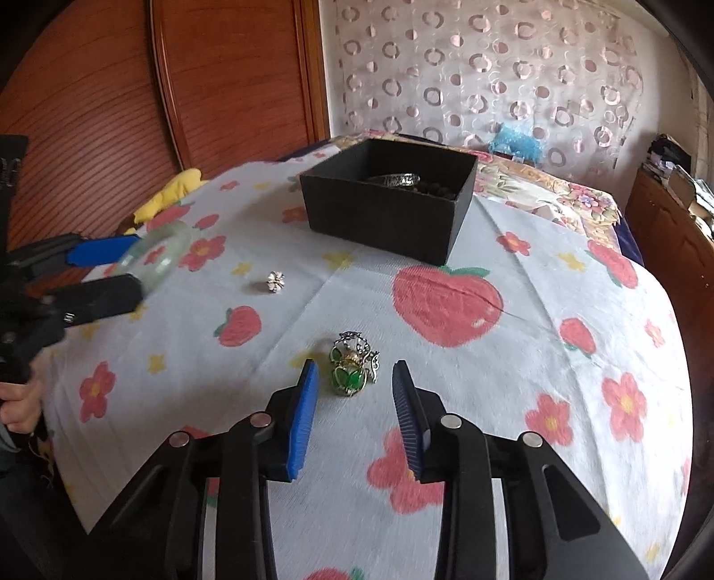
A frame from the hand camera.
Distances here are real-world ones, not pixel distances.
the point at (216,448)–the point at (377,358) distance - 4.0 inches
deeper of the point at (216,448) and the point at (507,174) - the point at (507,174)
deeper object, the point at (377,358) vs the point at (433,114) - the point at (433,114)
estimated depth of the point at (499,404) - 5.0 inches
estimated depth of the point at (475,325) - 6.4 inches
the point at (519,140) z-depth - 54.7 inches
